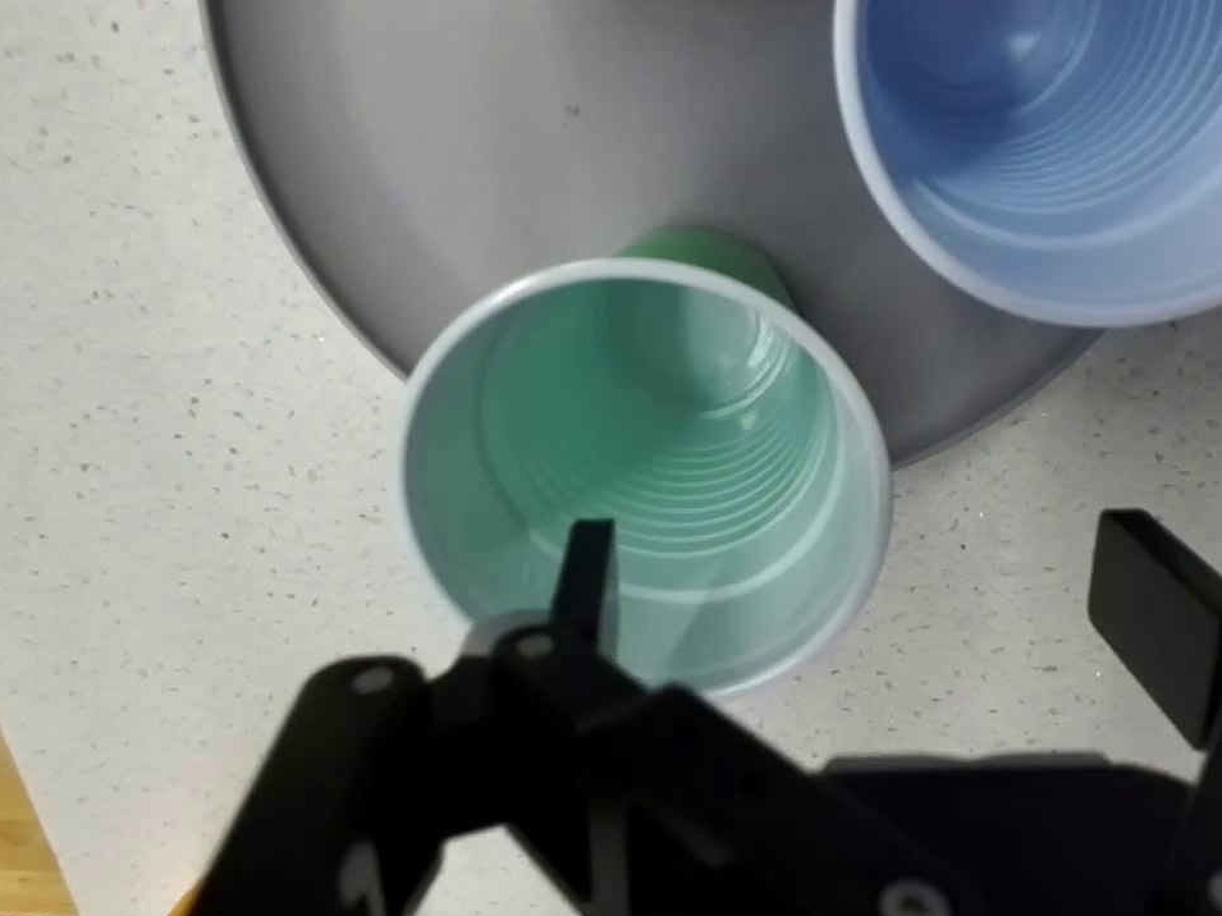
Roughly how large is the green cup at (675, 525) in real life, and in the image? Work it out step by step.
Physical size ~ 9.0 cm
Opposite edges: (513, 282), (774, 674)
Size in the image = sqrt((774 - 513)**2 + (674 - 282)**2) = 471 px
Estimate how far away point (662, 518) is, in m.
0.239
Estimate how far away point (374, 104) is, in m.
0.260
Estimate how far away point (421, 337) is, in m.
0.281
